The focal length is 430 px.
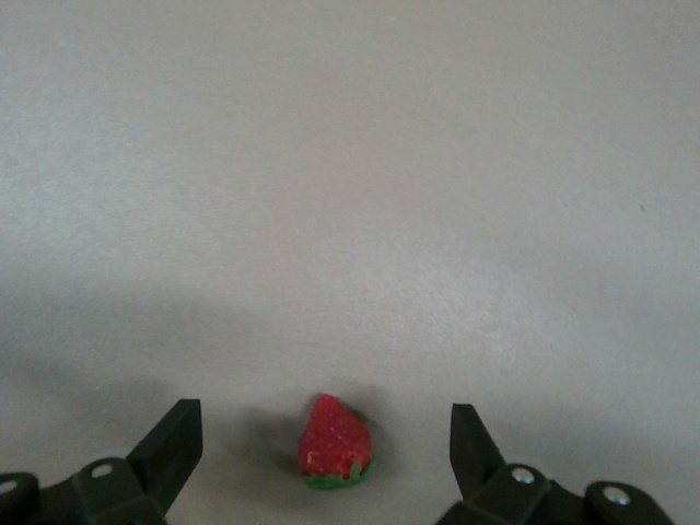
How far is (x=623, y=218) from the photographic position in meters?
0.22

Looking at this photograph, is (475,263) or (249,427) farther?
(475,263)

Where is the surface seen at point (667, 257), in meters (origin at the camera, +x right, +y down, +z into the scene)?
(0.165, -0.005, 0.221)

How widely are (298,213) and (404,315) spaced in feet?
0.22

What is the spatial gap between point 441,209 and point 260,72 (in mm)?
107

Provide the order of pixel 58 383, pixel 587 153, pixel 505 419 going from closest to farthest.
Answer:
pixel 58 383 → pixel 505 419 → pixel 587 153

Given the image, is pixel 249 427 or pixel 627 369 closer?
pixel 249 427

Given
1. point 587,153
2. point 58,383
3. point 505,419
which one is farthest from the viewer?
point 587,153

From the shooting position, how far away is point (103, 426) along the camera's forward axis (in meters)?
0.17

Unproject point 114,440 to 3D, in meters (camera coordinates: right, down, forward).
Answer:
(-0.099, 0.071, 0.173)

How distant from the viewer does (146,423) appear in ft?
0.58

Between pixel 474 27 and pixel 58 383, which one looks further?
pixel 474 27

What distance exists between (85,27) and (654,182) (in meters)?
0.29

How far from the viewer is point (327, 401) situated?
0.596 ft

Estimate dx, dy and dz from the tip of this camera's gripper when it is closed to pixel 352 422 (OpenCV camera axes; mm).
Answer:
(10, 3, 14)

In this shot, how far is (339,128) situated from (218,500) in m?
0.17

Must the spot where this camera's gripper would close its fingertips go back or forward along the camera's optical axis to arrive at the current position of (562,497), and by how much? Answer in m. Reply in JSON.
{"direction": "back", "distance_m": 0.060}

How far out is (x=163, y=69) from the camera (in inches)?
7.55

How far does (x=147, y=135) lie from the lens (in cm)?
18.8

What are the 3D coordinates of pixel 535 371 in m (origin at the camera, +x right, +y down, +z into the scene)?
(0.088, 0.050, 0.203)

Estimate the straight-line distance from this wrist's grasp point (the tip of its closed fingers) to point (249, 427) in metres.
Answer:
0.04

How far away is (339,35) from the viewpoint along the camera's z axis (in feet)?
0.68

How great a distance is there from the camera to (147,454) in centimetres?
11.5

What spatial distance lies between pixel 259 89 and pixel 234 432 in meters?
0.15

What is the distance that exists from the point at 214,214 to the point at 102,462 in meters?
0.11

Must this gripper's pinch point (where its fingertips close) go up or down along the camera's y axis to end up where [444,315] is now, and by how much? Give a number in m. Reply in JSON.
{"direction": "up", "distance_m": 0.040}

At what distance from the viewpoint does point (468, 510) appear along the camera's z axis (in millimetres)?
86
